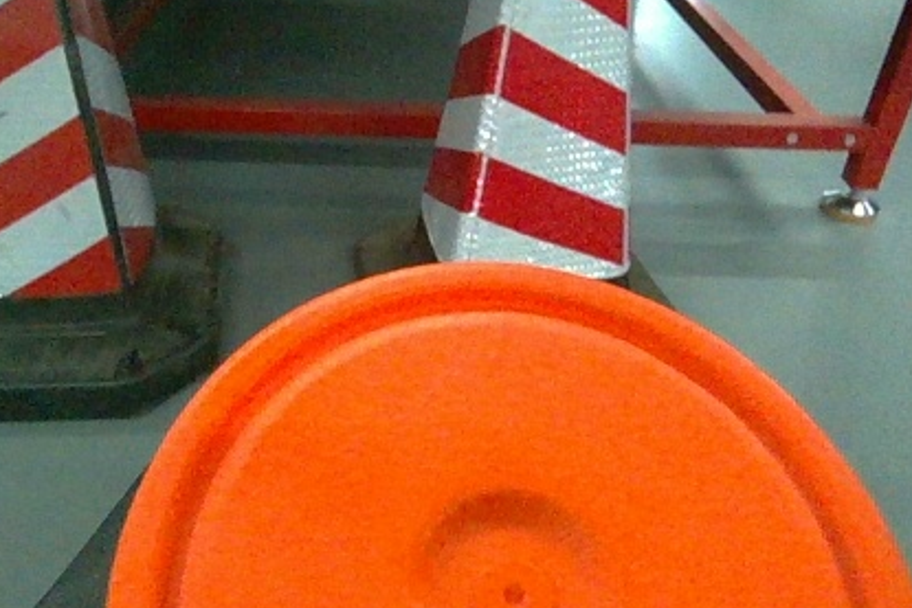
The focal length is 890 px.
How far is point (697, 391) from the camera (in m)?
0.068
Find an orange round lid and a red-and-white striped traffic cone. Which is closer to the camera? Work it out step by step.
Orange round lid: pixel (484, 503), depth ≈ 7.2 cm
Red-and-white striped traffic cone: pixel (64, 304), depth ≈ 92.2 cm
Compare the depths: 7.2 < 92.2
Closer to the camera: orange round lid
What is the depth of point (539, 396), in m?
0.070
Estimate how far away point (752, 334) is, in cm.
104.5
